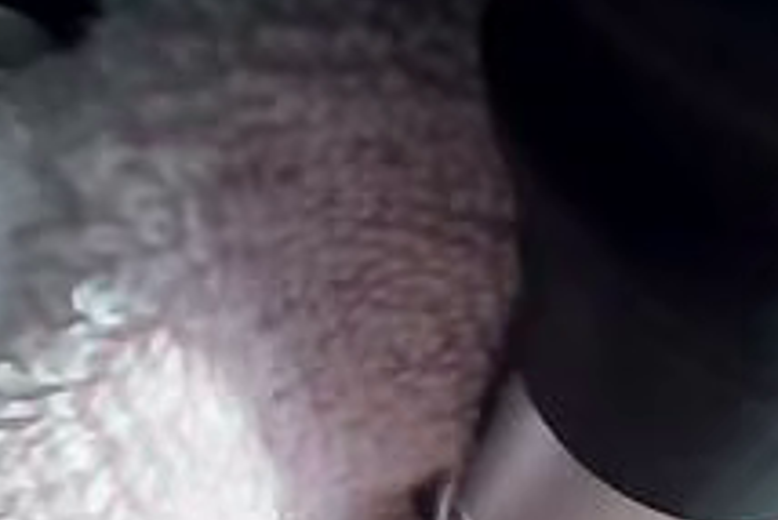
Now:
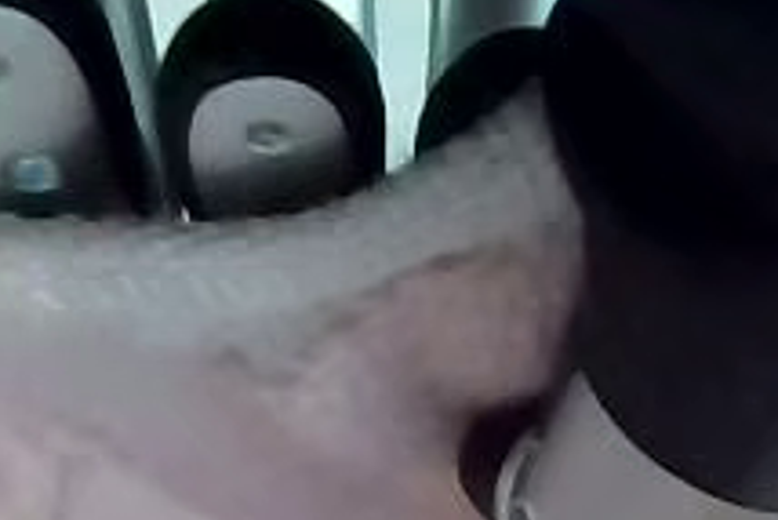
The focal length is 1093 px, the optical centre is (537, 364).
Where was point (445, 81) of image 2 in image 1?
on the gripper
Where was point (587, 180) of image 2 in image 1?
on the gripper
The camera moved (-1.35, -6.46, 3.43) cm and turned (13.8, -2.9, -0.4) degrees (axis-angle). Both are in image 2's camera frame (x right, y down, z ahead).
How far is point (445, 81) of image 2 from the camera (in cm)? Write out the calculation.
In image 1: it moves with the camera, so can't triangulate
Depth by eye ≈ 11.4 cm
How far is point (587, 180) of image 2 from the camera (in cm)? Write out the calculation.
In image 1: it moves with the camera, so can't triangulate
Depth by eye ≈ 7.2 cm
